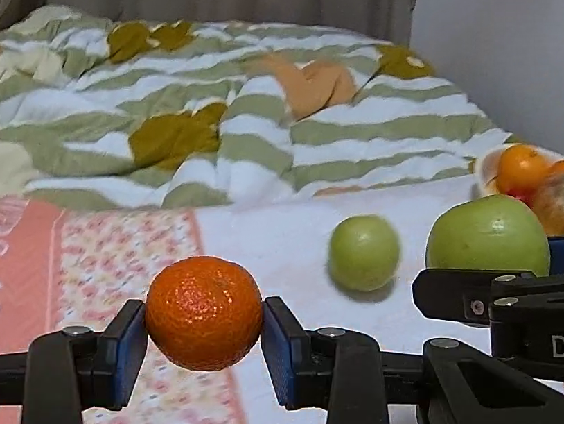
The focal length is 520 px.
Estimate depth: the mandarin. Report lengths in centimeters. 13.2
Let's figure out how wide the mandarin is. Report lengths in centimeters. 3.1
